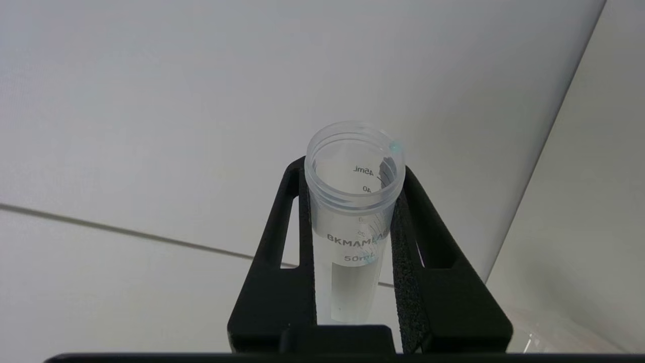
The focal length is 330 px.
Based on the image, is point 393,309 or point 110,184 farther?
point 393,309

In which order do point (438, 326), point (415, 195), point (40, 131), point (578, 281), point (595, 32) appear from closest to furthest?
point (438, 326), point (415, 195), point (40, 131), point (578, 281), point (595, 32)

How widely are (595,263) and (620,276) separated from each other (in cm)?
2.1

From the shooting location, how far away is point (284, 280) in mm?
77

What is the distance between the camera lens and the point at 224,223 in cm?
31.0

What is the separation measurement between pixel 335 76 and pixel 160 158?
0.172m

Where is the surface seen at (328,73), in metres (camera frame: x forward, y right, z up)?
(0.295, 0.009, 0.096)

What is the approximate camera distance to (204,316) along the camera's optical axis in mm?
327

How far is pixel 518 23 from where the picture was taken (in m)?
0.334

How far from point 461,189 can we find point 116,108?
1.141 feet

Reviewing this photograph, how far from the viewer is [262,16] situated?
0.884 feet

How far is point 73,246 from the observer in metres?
0.286

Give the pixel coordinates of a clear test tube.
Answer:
[353,216]

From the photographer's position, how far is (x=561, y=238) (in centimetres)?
33.2

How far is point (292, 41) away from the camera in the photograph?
0.280 meters

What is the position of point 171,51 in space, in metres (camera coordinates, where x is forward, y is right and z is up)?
(0.263, -0.121, 0.104)

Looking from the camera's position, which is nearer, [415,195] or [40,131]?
[415,195]

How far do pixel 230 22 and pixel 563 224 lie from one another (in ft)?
1.234
